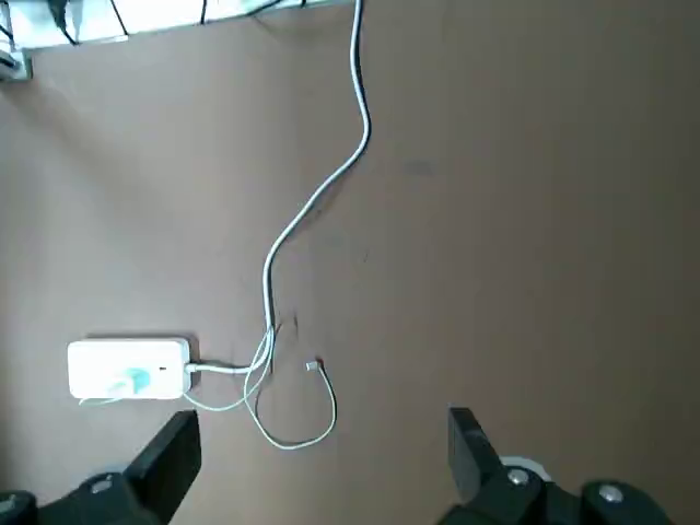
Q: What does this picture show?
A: It shows a white power strip with cables lying on a plain brown surface, with dark gripper parts at the bottom edge.
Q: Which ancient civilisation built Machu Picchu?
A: The Inca built Machu Picchu.
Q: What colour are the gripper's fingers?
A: They are black.
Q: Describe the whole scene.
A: A white power strip lies on a brown surface, with a thick white cord running from it up to the top edge and a thinner pale cable curling beside it. Two black gripper parts come in from the bottom corners. Along the top left there is a bright area crossed by dark lines.
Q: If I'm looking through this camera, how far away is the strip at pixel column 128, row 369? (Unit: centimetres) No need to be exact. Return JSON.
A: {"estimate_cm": 64}
